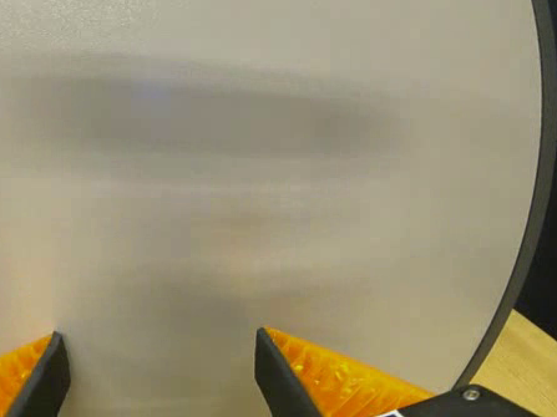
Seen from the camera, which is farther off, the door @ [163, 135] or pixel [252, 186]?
pixel [252, 186]

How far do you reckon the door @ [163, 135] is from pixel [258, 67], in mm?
around 49 mm

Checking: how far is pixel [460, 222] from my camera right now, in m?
around 0.227 m

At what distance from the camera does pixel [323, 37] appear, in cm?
around 15.7 cm

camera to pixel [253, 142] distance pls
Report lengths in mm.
around 157 mm

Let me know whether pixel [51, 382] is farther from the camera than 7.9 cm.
yes

